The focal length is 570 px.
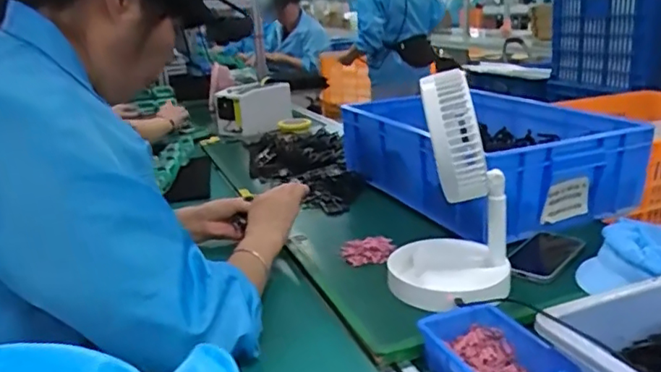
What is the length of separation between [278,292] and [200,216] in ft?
0.649

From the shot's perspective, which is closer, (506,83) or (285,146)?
(285,146)

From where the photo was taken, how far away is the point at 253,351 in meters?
0.645

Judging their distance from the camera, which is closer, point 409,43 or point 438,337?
point 438,337

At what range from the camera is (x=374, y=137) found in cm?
104.4

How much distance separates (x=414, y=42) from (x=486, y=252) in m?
1.497

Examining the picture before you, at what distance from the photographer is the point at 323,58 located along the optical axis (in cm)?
226.1

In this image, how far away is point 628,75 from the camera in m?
1.553

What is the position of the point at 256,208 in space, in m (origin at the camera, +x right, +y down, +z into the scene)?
(-0.117, 0.036, 0.907)

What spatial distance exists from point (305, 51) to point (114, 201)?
209.4 centimetres

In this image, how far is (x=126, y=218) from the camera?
59.3 centimetres

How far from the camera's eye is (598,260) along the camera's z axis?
74.1cm

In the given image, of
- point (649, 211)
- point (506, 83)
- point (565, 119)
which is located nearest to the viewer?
point (565, 119)

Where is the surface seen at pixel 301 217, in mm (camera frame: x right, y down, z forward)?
(-52, 57, 1035)

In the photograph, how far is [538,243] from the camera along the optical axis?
34.78 inches

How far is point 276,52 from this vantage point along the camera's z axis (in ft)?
8.418

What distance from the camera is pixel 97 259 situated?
569 mm

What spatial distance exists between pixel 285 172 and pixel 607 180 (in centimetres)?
62.7

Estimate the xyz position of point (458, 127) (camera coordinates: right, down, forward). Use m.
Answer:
(0.139, -0.064, 0.625)

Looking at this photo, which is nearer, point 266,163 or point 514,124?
point 514,124

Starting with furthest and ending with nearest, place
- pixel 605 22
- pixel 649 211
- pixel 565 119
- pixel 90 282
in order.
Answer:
pixel 605 22 > pixel 649 211 > pixel 565 119 > pixel 90 282

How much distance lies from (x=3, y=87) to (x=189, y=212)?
0.377 metres

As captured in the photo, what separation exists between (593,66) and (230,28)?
4.001 ft
